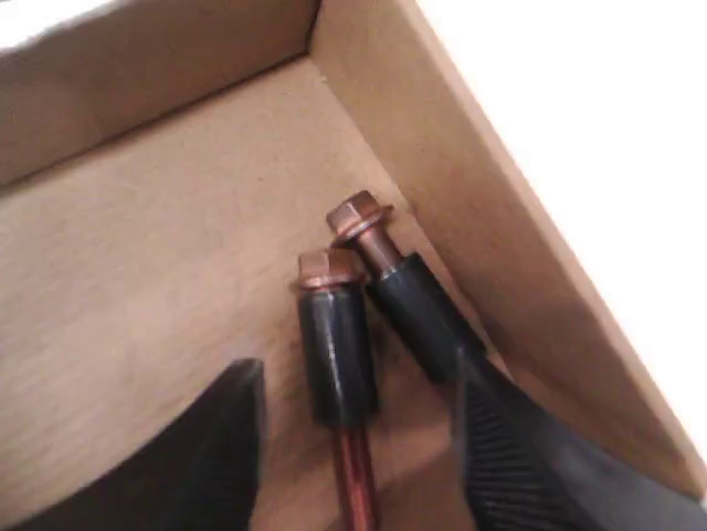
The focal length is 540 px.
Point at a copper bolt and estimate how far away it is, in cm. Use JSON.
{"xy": [357, 221], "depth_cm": 15.2}
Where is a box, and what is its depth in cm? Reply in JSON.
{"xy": [185, 137], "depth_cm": 15.8}
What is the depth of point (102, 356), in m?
0.14
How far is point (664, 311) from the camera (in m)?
0.17
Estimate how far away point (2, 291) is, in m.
0.14
